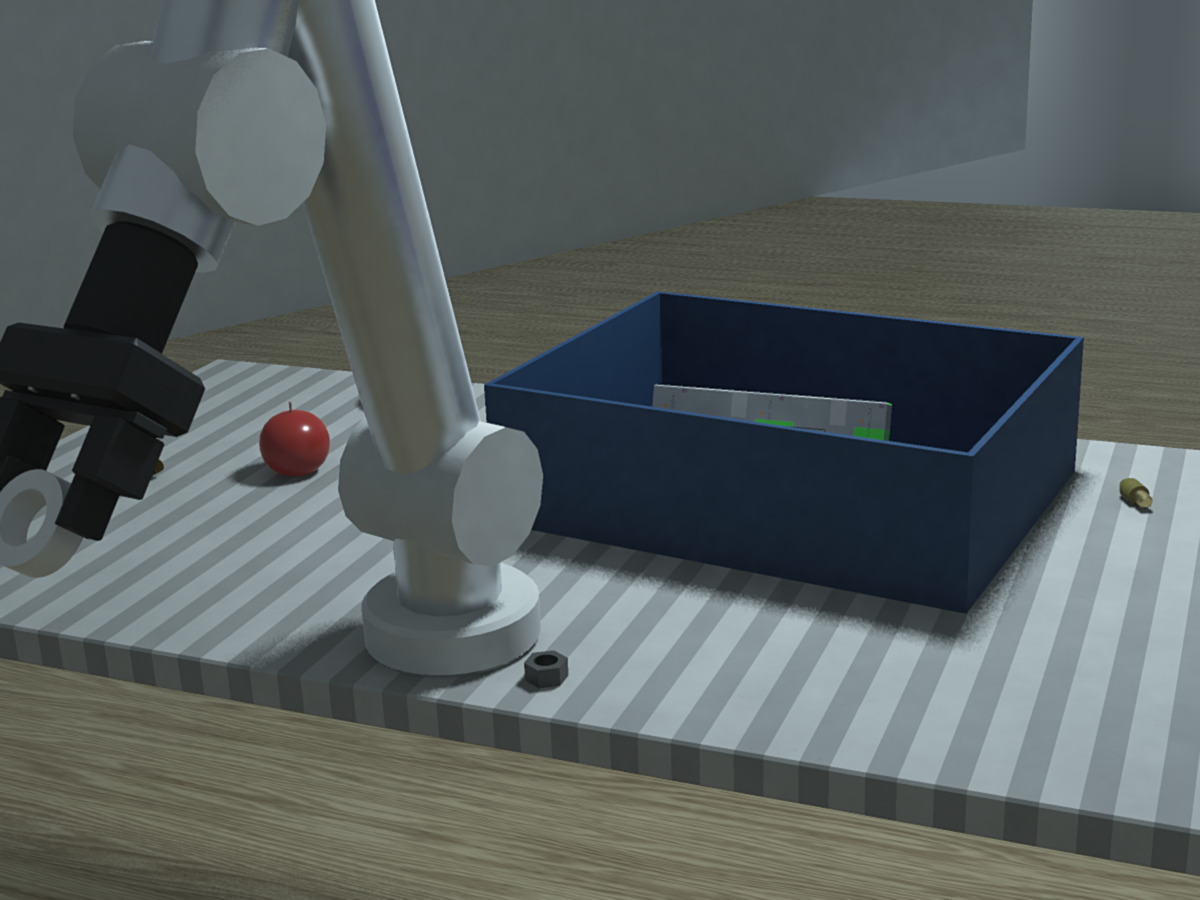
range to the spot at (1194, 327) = 4.26m.
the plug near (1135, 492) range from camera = 1.33m.
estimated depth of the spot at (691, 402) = 1.31m.
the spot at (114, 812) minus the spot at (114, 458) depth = 1.49m.
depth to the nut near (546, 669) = 1.09m.
